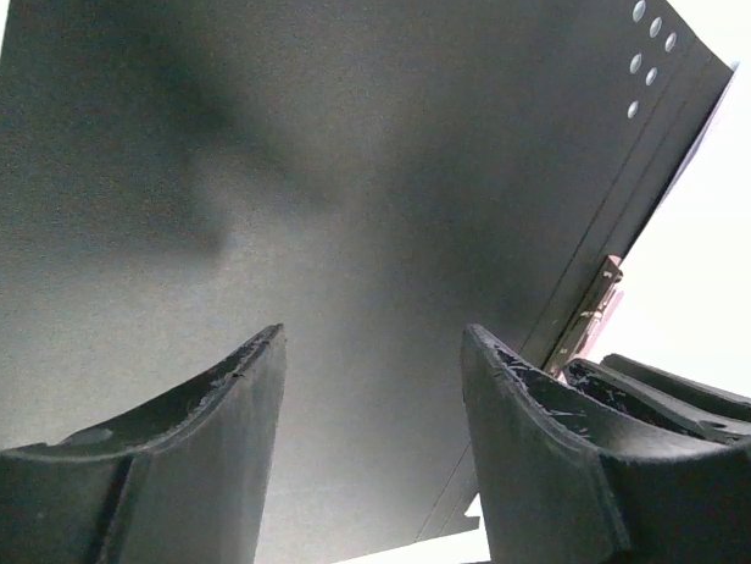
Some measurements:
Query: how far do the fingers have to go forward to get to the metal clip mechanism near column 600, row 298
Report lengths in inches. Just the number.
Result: 3.4
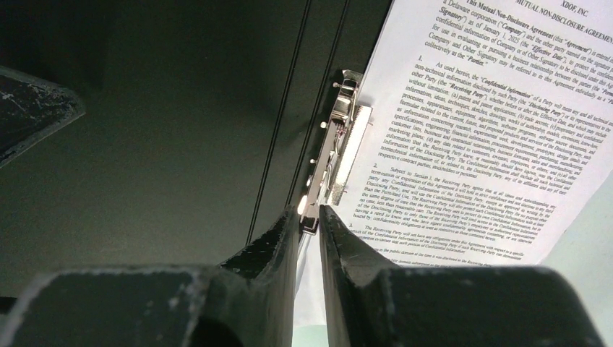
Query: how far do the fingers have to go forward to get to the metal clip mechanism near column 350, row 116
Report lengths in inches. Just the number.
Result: 2.7
